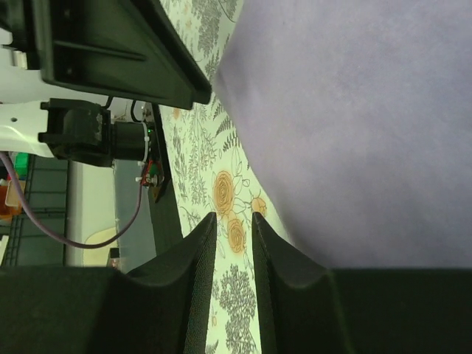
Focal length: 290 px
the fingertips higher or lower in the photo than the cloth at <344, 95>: lower
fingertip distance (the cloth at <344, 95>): 0.08 m
